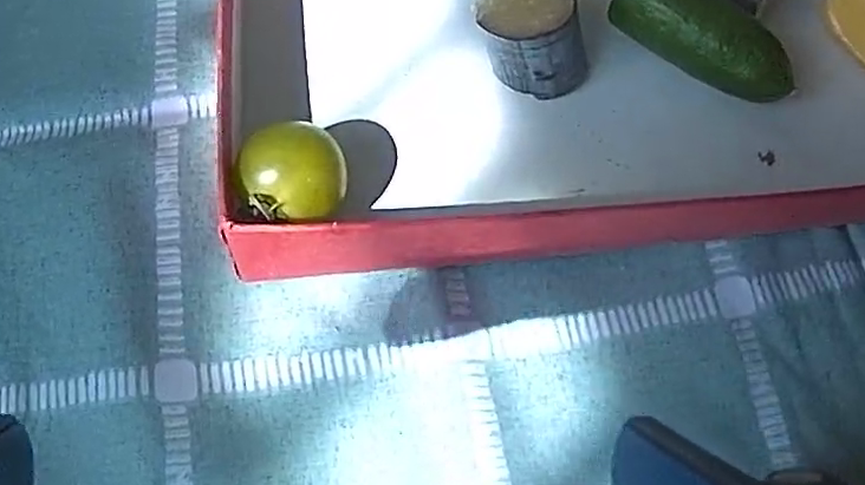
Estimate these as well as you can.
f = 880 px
Q1. Let's figure out how wide the small green round fruit seen at (294, 177) is. Give it in meters.
A1. 0.033

